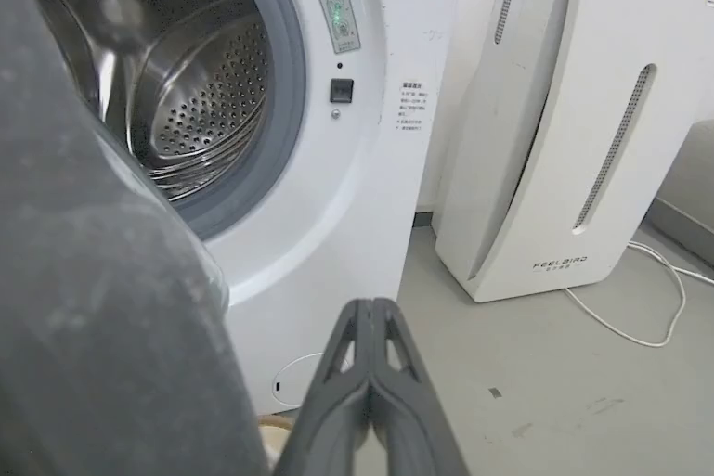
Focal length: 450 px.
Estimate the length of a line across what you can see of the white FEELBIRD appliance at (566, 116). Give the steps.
True size ≈ 40.3 cm
Edge pixels: (469, 88), (678, 149)
Apparent size = √((678 − 469)² + (149 − 88)²) = 218 px
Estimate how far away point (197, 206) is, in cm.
47.0
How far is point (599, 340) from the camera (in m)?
0.934
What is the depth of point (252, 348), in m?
0.569
